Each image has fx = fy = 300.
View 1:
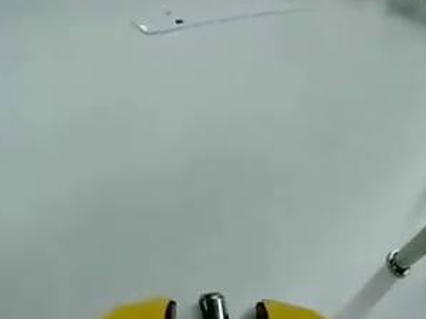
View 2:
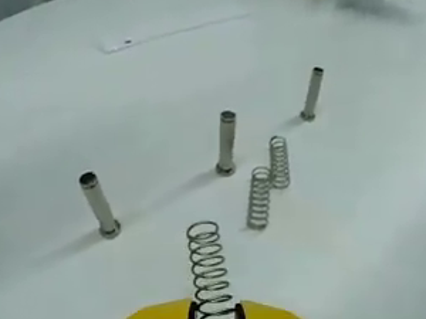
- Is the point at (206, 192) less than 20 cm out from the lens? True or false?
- false
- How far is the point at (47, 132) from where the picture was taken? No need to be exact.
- 30 cm
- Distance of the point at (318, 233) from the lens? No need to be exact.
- 21 cm
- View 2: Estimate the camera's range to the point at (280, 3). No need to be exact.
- 64 cm
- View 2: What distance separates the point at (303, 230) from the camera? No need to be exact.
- 21 cm
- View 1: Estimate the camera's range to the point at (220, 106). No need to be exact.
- 22 cm
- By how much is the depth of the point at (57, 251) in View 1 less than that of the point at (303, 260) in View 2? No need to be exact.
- 6 cm
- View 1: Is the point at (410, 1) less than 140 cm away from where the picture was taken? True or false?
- true
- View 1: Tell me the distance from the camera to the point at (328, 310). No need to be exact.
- 12 cm
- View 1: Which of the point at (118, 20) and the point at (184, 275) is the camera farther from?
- the point at (118, 20)
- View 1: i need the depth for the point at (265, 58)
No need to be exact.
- 28 cm
